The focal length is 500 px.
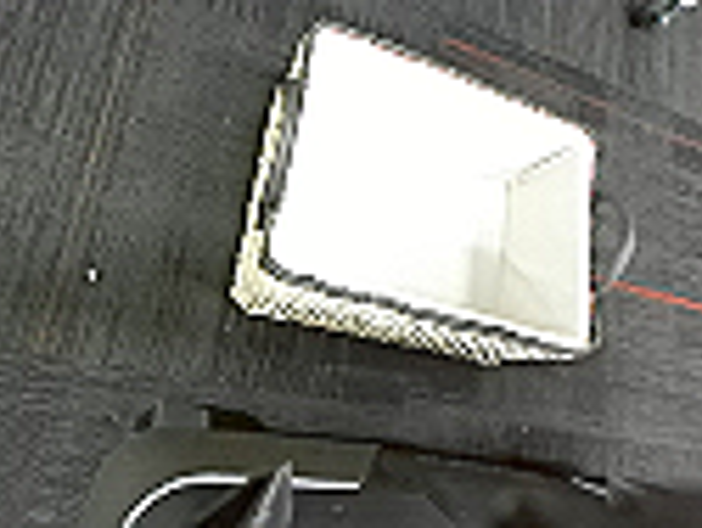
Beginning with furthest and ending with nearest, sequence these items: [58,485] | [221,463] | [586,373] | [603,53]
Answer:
[603,53] → [586,373] → [58,485] → [221,463]

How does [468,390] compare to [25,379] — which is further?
[468,390]

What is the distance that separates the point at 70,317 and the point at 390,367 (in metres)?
0.381

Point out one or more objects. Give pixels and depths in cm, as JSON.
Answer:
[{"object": "dark carpet floor", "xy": [58, 210], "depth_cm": 55.0}]

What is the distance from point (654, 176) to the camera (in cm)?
92.8

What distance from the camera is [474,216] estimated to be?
2.416 feet

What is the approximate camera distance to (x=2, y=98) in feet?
1.810

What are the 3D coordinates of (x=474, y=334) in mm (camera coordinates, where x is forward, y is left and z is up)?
(533, -132, -75)

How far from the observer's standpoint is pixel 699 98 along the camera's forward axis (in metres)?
1.024

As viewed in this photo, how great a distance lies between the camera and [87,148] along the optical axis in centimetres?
57.4

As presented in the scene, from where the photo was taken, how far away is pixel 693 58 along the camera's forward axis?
104.3cm

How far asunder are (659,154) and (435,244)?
1.816 feet

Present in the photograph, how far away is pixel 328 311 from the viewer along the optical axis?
0.536 meters

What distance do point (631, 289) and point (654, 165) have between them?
255 mm

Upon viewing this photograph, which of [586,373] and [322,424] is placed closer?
[322,424]

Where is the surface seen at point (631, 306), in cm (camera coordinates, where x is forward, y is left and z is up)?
(84.2, -47.4, -7.1)

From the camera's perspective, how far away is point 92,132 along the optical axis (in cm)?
58.0

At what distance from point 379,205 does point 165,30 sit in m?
0.347
